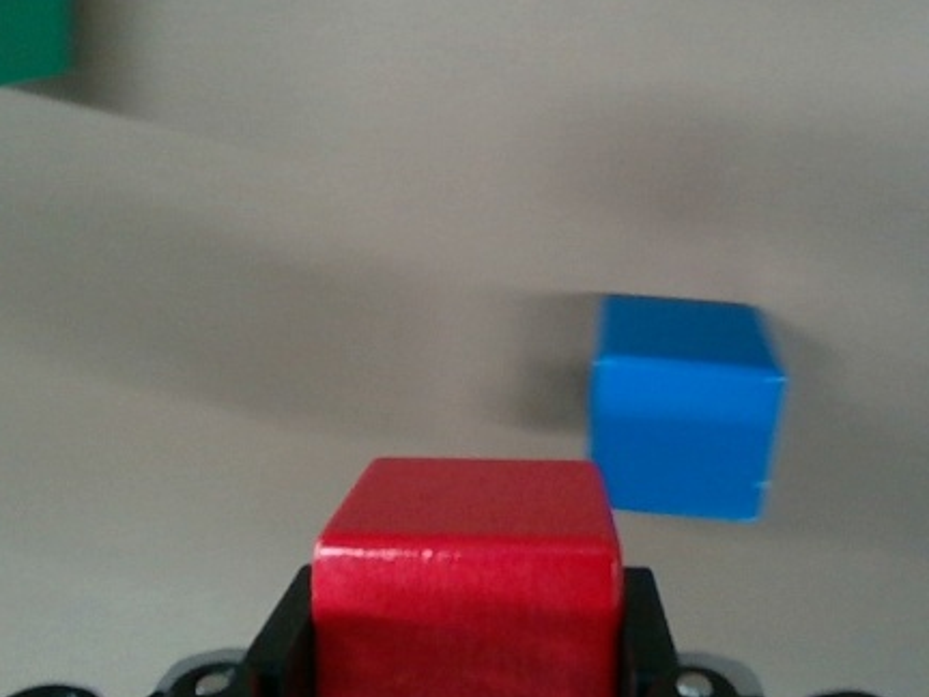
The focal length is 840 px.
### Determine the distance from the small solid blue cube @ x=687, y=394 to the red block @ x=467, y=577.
10.3 centimetres

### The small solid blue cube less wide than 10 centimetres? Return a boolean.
True

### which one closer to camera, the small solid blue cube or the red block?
Looks like the red block.

